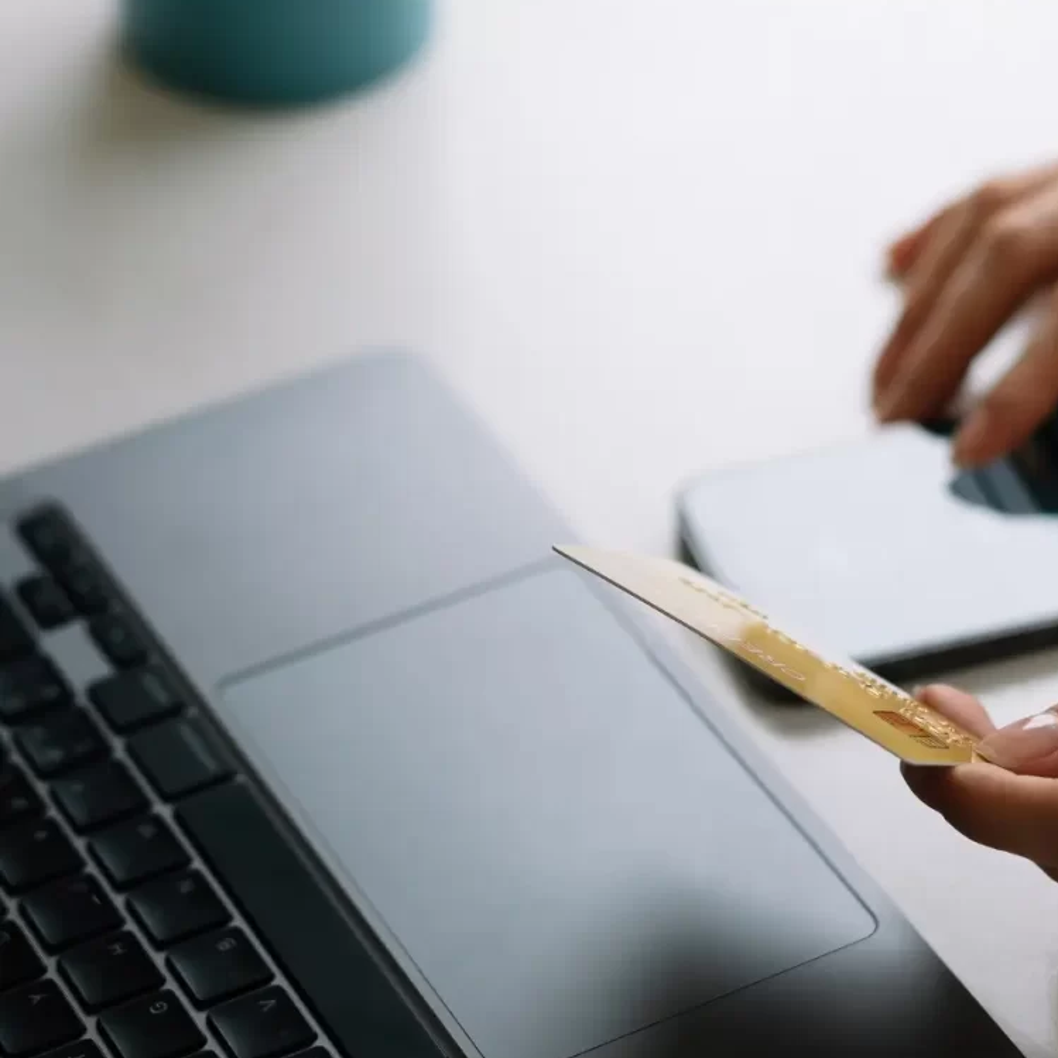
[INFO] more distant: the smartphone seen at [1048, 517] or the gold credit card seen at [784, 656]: the smartphone
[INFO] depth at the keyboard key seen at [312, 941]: 57.4 cm
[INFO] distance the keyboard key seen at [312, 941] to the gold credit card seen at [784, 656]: 9.9 cm
